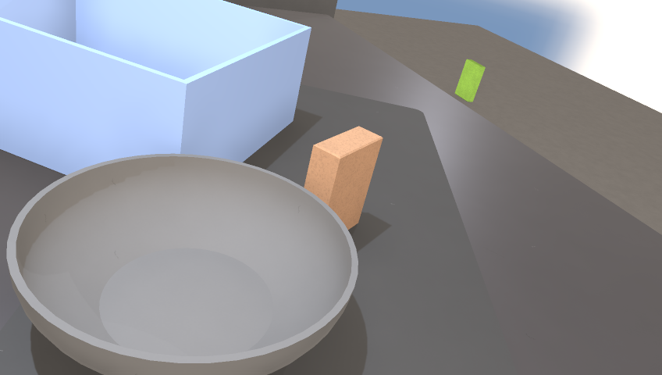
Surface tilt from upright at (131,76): 0 deg
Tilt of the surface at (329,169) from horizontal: 90 deg
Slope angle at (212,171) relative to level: 80 deg
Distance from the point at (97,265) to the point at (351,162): 14 cm
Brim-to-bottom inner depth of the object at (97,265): 4 cm
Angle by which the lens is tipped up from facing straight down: 61 deg
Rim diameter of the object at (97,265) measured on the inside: 13 cm
